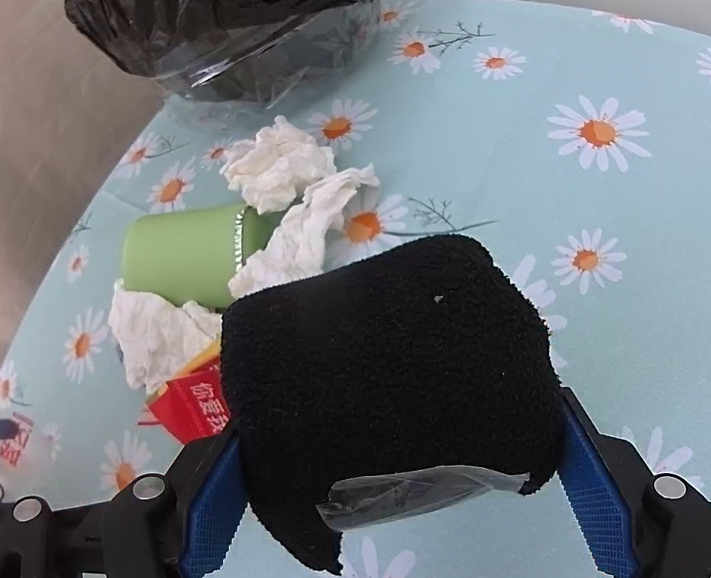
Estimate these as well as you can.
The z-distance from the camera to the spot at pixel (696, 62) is 23.3 cm.
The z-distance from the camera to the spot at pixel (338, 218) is 27.9 cm.
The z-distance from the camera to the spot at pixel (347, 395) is 9.4 cm.
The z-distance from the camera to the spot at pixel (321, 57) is 31.0 cm.
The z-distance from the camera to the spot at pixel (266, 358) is 10.1 cm.
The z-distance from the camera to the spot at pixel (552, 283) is 21.4 cm.
